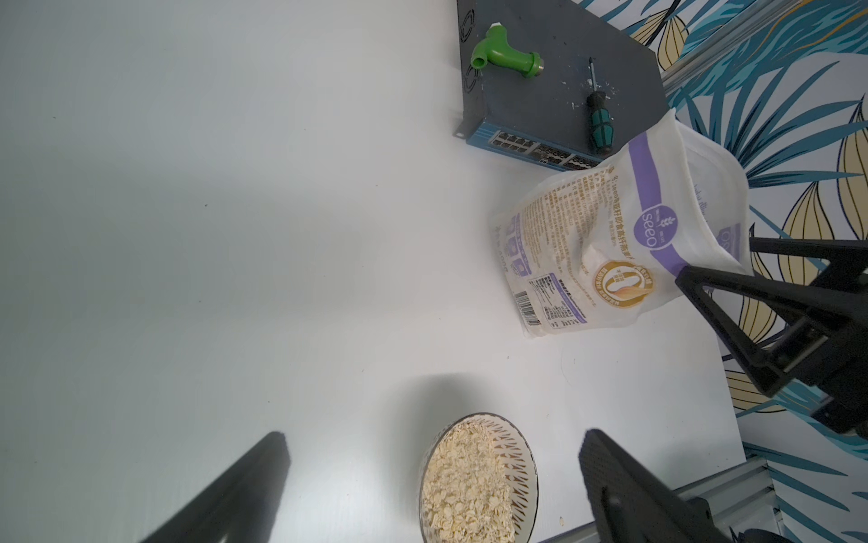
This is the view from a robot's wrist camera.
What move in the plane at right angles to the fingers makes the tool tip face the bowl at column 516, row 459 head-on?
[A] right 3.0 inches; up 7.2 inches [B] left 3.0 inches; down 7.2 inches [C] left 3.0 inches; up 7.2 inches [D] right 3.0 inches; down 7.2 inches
D
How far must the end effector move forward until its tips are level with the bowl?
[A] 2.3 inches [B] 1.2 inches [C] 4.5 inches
C
